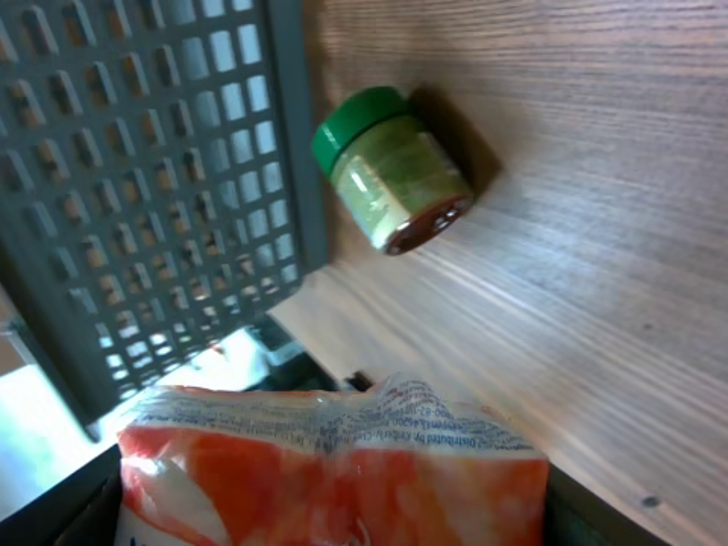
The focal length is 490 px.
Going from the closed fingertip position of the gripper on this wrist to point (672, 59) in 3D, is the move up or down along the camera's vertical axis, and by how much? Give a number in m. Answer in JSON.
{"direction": "up", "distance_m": 0.114}

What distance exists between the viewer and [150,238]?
363mm

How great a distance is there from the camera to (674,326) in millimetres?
233

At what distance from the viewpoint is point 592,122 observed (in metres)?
0.225

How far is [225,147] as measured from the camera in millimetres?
373

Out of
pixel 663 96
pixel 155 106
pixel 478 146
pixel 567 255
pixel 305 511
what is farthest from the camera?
pixel 155 106

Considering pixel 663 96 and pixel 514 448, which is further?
pixel 663 96

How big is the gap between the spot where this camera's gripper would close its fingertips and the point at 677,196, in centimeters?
18.8

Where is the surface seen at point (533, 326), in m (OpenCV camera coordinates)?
(0.102, 0.033, 0.308)

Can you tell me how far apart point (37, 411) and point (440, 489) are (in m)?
2.770

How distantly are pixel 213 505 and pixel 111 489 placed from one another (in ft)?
0.055

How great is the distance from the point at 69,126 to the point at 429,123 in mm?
226

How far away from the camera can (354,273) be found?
48.2cm

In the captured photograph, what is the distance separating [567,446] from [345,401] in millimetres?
292

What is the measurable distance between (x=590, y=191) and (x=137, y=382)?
37.6cm

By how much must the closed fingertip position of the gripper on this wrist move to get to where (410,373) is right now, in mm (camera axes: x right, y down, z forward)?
(51, 60, 374)

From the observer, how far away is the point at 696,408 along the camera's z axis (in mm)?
240

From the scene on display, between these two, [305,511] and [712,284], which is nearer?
[305,511]

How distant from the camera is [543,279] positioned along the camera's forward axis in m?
0.285

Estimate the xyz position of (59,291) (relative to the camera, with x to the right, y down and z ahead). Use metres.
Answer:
(-0.217, 0.014, 0.332)

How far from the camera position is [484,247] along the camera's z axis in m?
0.314

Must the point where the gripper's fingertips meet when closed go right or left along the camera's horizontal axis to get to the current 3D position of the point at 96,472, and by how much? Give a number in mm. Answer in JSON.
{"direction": "left", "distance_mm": 31}

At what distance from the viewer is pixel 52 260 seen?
0.319 m

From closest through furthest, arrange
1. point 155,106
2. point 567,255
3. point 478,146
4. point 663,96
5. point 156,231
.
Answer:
point 663,96 < point 567,255 < point 478,146 < point 155,106 < point 156,231

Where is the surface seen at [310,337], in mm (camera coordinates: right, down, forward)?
(-76, 89, 679)

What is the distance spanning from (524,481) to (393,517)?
2.1cm

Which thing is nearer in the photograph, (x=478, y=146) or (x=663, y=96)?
(x=663, y=96)
